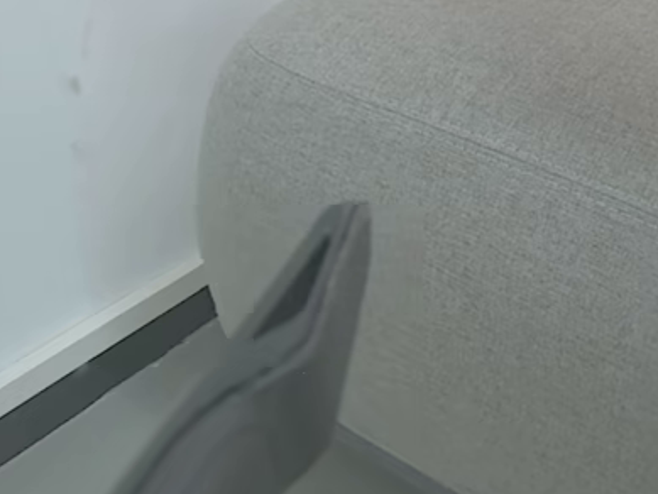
Q1. What is the distance between the camera and the surface at x=433, y=197? Answer in a sentence.
A1. I'd say 15.8 inches.

Q2. What is the distance between the camera and the surface at x=92, y=170? Answer in a sentence.
A2. I'd say 24.3 inches.

Q3. What is the distance between the camera and the surface at x=136, y=301? Answer in a sentence.
A3. I'd say 26.9 inches.

Q4. What is the distance between the camera and the surface at x=322, y=141? Answer in a sentence.
A4. I'd say 17.4 inches.

Q5. What is the distance between the camera and the surface at x=190, y=307? Answer in a sentence.
A5. I'd say 28.6 inches.

Q6. What is the distance between the camera and the surface at x=484, y=298? Answer in a sentence.
A6. I'd say 15.5 inches.

